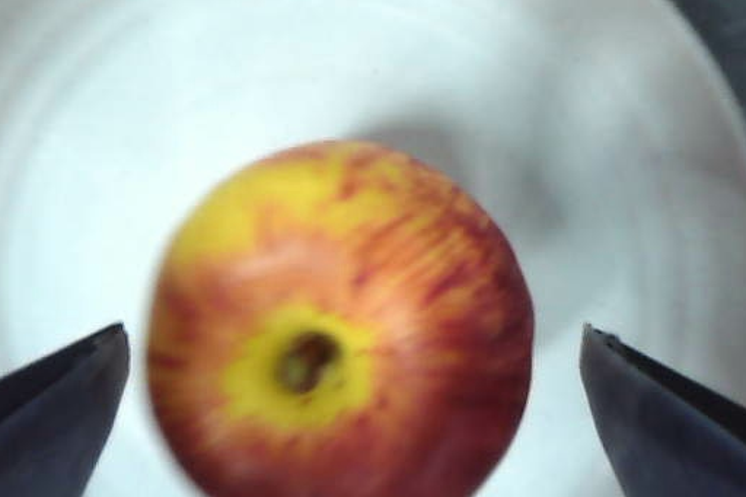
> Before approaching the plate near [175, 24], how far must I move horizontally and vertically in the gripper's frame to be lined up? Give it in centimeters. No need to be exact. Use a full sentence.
Aligning the claw with the plate near [175, 24] in the gripper's own frame takes 5 centimeters to the left and 6 centimeters up.
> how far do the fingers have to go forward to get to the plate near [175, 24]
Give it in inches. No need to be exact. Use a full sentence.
For the fingertips to be even with the plate near [175, 24], the arm must advance 2 inches.
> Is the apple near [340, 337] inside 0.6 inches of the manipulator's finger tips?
Nope.
